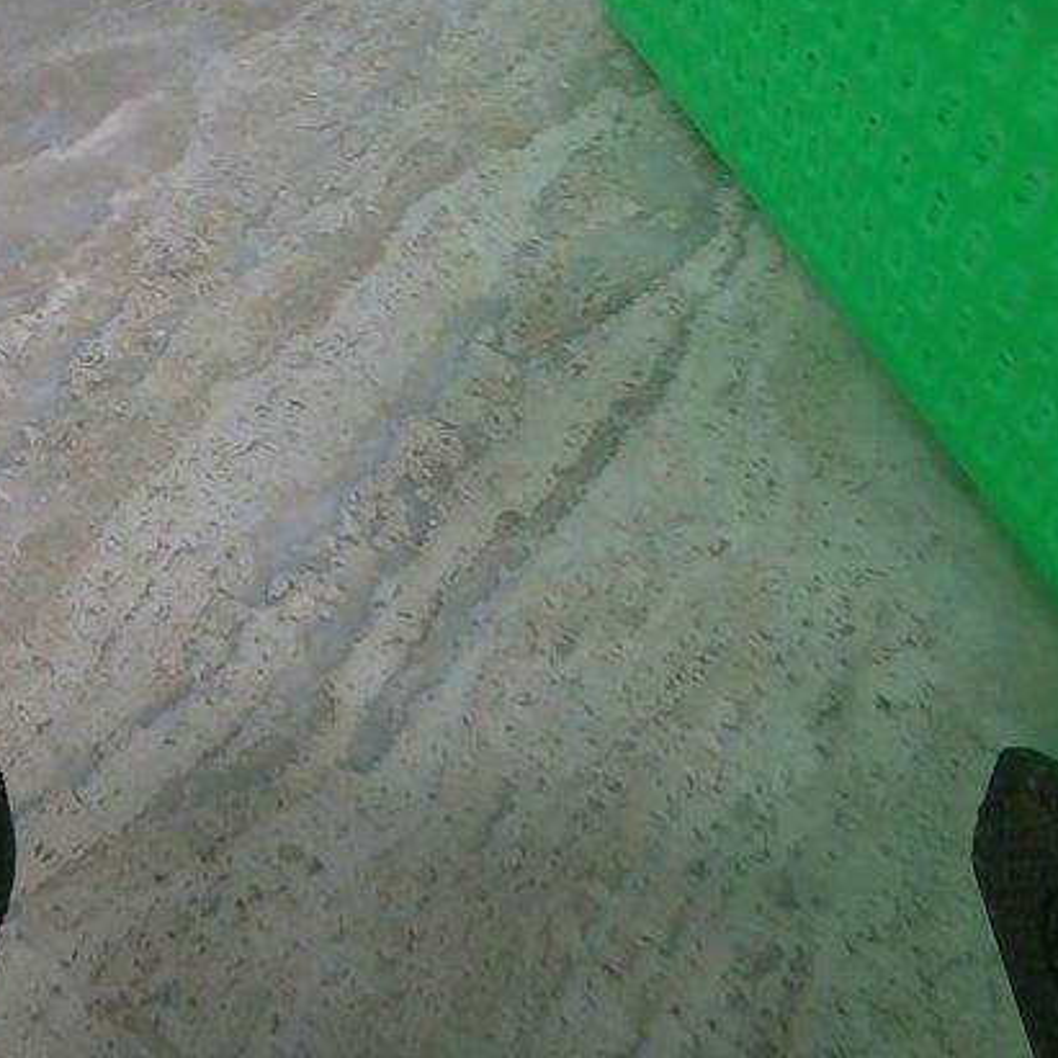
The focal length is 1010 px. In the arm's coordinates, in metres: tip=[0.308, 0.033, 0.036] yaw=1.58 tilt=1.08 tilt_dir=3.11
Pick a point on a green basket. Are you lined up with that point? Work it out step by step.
Green basket: at (976, 132)
Going straight down, the gripper lands at: (477, 879)
Error right in the picture ≈ 0.054 m
Error up in the picture ≈ 0.067 m
Picture right, in the arm's axes = (cos(yaw), sin(yaw)) = (cos(1.58), sin(1.58)) = (-0.009, 1.000)
Picture up, in the arm's axes = (-sin(yaw), cos(yaw)) = (-1.000, -0.009)
Move = error right × picture right + error up × picture up = 0.054 × (-0.009, 1.000) + 0.067 × (-1.000, -0.009) = (-0.067, 0.053) m
Goal = tip + move = (0.308, 0.033) + (-0.067, 0.053) = (0.241, 0.086) m
Distance to move = √((-0.067)² + 0.053²) = 0.085 m
Lined up (within 0.02 m)? 0.085 ≥ 0.02, so no
